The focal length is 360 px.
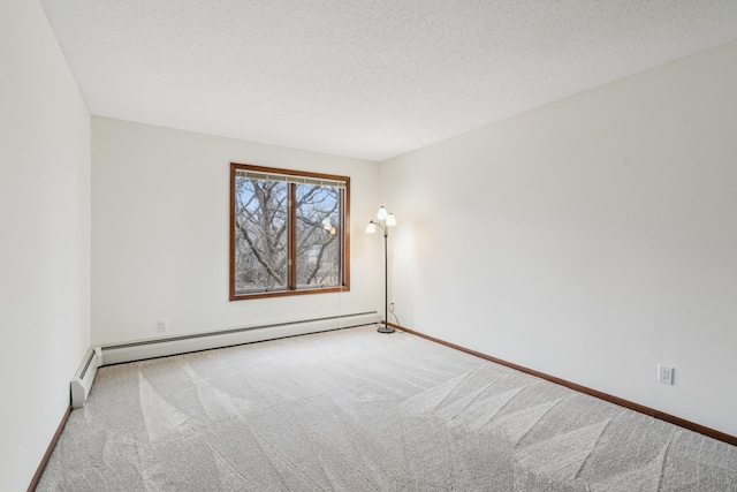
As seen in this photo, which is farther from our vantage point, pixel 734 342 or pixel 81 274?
pixel 81 274

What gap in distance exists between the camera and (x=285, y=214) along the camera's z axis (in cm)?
476

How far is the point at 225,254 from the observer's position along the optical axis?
422cm

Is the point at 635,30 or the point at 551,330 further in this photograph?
the point at 551,330

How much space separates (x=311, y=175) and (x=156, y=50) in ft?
8.40

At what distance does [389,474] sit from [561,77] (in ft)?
9.78

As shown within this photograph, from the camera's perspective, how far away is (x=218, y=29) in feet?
6.98

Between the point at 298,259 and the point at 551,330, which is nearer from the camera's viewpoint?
the point at 551,330

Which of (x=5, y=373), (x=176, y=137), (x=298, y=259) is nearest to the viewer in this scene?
(x=5, y=373)

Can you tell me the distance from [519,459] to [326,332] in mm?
3126

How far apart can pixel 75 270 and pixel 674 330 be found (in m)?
4.49

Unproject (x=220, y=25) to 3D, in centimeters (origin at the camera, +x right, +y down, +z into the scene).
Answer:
(-87, -129, 210)

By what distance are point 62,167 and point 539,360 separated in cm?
410

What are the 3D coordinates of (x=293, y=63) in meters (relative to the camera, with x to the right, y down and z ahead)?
(-0.54, -1.29, 2.53)

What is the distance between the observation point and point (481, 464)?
2008mm

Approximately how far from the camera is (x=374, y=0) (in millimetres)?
1871

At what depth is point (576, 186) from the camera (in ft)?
9.92

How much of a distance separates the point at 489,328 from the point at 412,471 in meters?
2.14

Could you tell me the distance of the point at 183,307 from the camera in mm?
3975

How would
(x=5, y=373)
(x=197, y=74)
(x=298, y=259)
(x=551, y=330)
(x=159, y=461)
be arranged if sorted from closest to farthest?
(x=5, y=373), (x=159, y=461), (x=197, y=74), (x=551, y=330), (x=298, y=259)

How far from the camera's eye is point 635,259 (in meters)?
2.68

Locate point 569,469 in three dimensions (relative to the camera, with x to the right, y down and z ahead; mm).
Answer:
(1108, 1232, 1966)

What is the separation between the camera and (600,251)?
2.88 m
